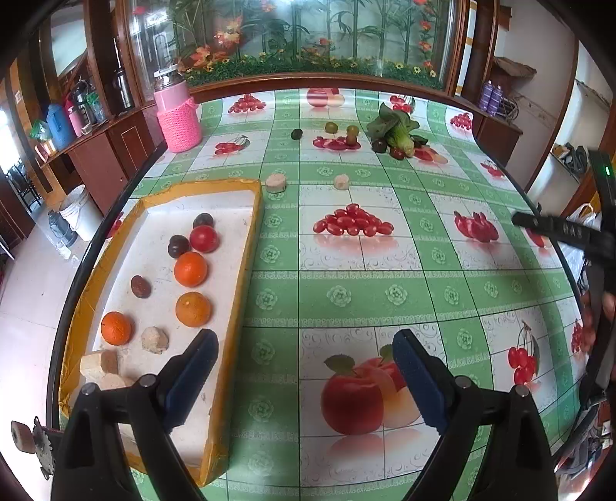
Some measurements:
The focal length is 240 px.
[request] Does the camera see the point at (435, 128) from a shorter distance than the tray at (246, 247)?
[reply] no
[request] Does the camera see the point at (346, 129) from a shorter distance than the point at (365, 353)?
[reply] no
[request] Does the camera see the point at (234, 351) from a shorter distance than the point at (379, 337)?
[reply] yes
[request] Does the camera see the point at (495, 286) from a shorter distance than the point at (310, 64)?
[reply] yes
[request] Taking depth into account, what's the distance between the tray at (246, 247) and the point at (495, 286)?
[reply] 287 millimetres
